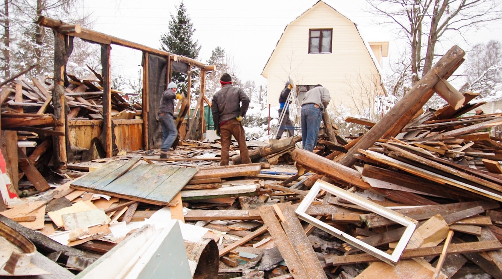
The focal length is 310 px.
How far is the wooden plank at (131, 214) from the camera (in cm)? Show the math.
Edge pixels: (136, 202), (126, 223)
True size ≈ 30.6 cm
Apparent size = √((136 - 126)² + (223 - 202)²) = 23 px
Distance = focal length · true size / apparent size = 310 · 30.6 / 23 = 412.4 cm
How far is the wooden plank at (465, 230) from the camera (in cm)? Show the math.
Edge pixels: (449, 226), (481, 231)
True size ≈ 32.4 cm
Apparent size = √((481 - 449)² + (231 - 226)²) = 32 px
Distance = focal length · true size / apparent size = 310 · 32.4 / 32 = 313.9 cm
